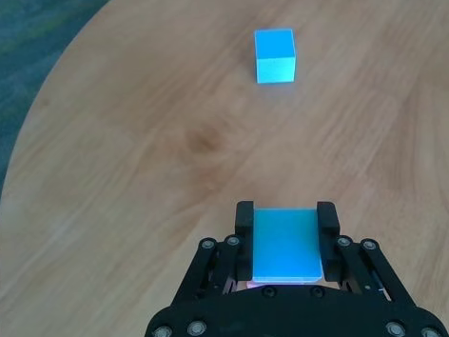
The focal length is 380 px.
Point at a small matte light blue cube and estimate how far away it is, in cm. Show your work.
Position in the image: (274, 44)
Endpoints: (274, 30), (276, 82)
Span in pixels = √((276 − 274)² + (82 − 30)²) = 52 px
Real span ≈ 4.1 cm
Depth = focal length × real span / span in pixels = 380 × 4.1 / 52 = 30.0 cm
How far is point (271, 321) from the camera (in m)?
0.095
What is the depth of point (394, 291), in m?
0.116
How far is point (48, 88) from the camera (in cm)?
30.9
